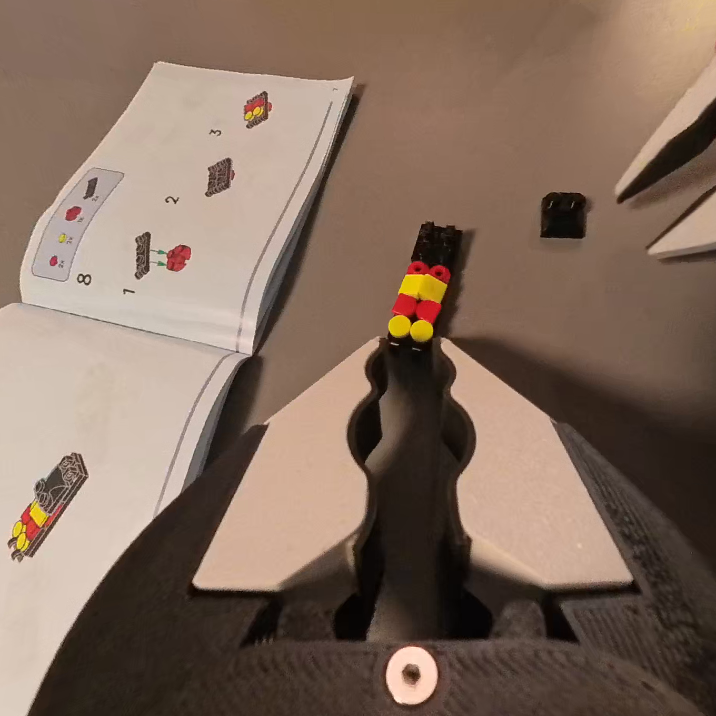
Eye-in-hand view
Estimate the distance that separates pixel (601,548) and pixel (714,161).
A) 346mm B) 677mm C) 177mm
C) 177mm

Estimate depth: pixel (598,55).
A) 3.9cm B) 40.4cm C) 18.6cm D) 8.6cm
C) 18.6cm

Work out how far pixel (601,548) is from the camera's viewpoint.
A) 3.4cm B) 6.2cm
B) 6.2cm

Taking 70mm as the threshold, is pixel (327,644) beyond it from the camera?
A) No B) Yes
A) No

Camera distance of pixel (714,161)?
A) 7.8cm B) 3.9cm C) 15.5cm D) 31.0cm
C) 15.5cm

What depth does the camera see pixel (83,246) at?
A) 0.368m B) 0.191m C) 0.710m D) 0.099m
B) 0.191m

